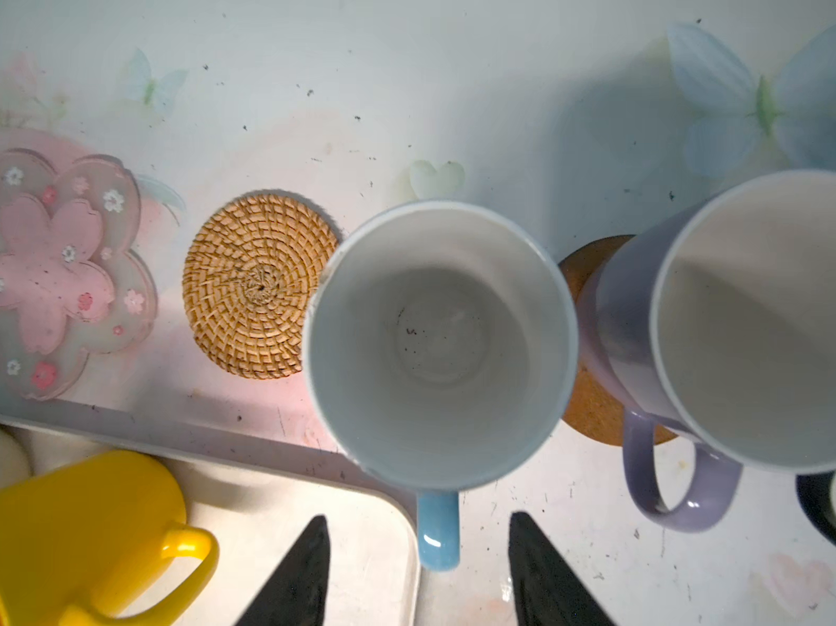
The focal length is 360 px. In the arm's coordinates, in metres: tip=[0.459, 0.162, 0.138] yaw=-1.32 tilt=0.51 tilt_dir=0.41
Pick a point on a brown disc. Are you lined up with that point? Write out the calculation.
Brown disc: pixel (594, 414)
Where the gripper would land: (419, 495)
Gap right in the image ~ 0.092 m
Gap up in the image ~ 0.008 m
Image right, in the arm's axes = (cos(yaw), sin(yaw)) = (cos(-1.32), sin(-1.32)) = (0.248, -0.969)
Image up, in the arm's axes = (-sin(yaw), cos(yaw)) = (0.969, 0.248)
Move = gap right * image right + gap up * image up = 0.092 * (0.248, -0.969) + 0.008 * (0.969, 0.248) = (0.031, -0.087) m
New position = tip + move = (0.459, 0.162) + (0.031, -0.087) = (0.490, 0.075) m
Distance to move = sqrt(0.031**2 + (-0.087)**2) = 0.092 m
Lined up (within 0.02 m)? 0.092 >= 0.02, so no
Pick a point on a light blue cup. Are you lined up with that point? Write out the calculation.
Light blue cup: pixel (440, 336)
Where the gripper would land: (419, 495)
Gap right in the image ~ 0.006 m
Gap up in the image ~ 0.050 m
Image right, in the arm's axes = (cos(yaw), sin(yaw)) = (cos(-1.32), sin(-1.32)) = (0.248, -0.969)
Image up, in the arm's axes = (-sin(yaw), cos(yaw)) = (0.969, 0.248)
Move = gap right * image right + gap up * image up = 0.006 * (0.248, -0.969) + 0.050 * (0.969, 0.248) = (0.050, 0.007) m
New position = tip + move = (0.459, 0.162) + (0.050, 0.007) = (0.509, 0.169) m
Distance to move = sqrt(0.050**2 + 0.007**2) = 0.050 m
Lined up (within 0.02 m)? 0.050 >= 0.02, so no
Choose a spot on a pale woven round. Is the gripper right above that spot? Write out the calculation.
Pale woven round: pixel (261, 250)
Where the gripper would land: (419, 495)
Gap right in the image ~ -0.109 m
Gap up in the image ~ 0.100 m
Image right, in the arm's axes = (cos(yaw), sin(yaw)) = (cos(-1.32), sin(-1.32)) = (0.248, -0.969)
Image up, in the arm's axes = (-sin(yaw), cos(yaw)) = (0.969, 0.248)
Move = gap right * image right + gap up * image up = -0.109 * (0.248, -0.969) + 0.100 * (0.969, 0.248) = (0.070, 0.130) m
New position = tip + move = (0.459, 0.162) + (0.070, 0.130) = (0.529, 0.292) m
Distance to move = sqrt(0.070**2 + 0.130**2) = 0.148 m
Lined up (within 0.02 m)? 0.148 >= 0.02, so no
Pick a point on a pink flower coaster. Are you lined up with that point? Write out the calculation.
Pink flower coaster: pixel (47, 285)
Where the gripper would land: (419, 495)
Gap right in the image ~ -0.263 m
Gap up in the image ~ 0.082 m
Image right, in the arm's axes = (cos(yaw), sin(yaw)) = (cos(-1.32), sin(-1.32)) = (0.248, -0.969)
Image up, in the arm's axes = (-sin(yaw), cos(yaw)) = (0.969, 0.248)
Move = gap right * image right + gap up * image up = -0.263 * (0.248, -0.969) + 0.082 * (0.969, 0.248) = (0.014, 0.275) m
New position = tip + move = (0.459, 0.162) + (0.014, 0.275) = (0.473, 0.437) m
Distance to move = sqrt(0.014**2 + 0.275**2) = 0.275 m
Lined up (within 0.02 m)? 0.275 >= 0.02, so no
